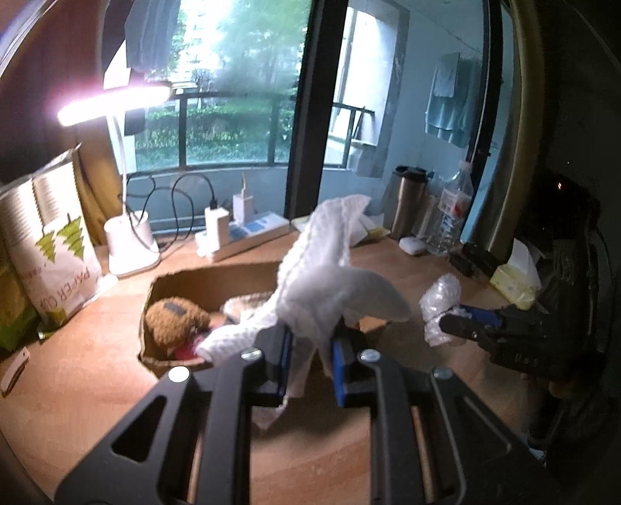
In terms of distance to the camera, between the surface at 129,255 and the surface at 233,128 the larger belongs to the surface at 233,128.
Of the surface at 364,305 and the surface at 217,81, the one sitting further away is the surface at 217,81.
The distance from the camera to the surface at 411,245 is 489 mm.
The camera sees the surface at 412,221 at a depth of 528 mm.
From the viewpoint of this photo, the surface at 275,436 is 177 mm away.
The estimated distance from the surface at 217,81 to the surface at 411,245 is 574 mm.
